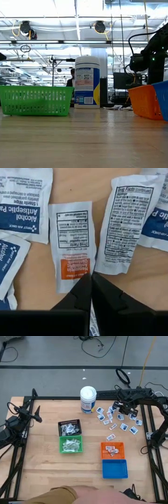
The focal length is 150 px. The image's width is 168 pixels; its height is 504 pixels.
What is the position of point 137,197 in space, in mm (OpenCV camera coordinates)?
(32, -32, 91)

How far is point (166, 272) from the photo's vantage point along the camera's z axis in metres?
0.102

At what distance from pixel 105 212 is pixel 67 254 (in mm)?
38

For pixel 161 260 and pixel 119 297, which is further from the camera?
pixel 161 260

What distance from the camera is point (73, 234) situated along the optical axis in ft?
0.333

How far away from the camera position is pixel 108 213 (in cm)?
9.6

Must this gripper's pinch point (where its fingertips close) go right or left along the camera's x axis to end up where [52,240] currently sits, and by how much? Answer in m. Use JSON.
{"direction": "left", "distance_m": 0.026}

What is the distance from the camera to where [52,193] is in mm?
98

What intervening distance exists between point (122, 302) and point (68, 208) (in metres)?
0.066

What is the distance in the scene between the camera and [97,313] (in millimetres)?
86

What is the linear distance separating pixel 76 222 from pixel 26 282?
0.059 meters

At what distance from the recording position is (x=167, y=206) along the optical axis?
3.63 inches

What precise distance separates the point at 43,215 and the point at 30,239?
0.062 feet

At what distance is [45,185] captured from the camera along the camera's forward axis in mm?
97

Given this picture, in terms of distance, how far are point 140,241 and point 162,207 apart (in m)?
0.023

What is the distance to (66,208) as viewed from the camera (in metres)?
0.099

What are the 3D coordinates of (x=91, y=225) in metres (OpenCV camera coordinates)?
(0.005, -0.017, 0.099)

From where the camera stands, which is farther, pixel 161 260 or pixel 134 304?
pixel 161 260

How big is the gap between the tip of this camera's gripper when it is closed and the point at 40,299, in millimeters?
42

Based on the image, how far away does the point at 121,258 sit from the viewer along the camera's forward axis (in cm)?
10.1

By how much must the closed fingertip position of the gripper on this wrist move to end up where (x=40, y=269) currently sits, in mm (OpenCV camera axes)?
(-36, -6, 0)

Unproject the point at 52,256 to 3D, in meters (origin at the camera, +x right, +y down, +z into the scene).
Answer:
(-0.022, 0.003, 0.106)

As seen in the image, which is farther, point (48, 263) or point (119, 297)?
point (48, 263)
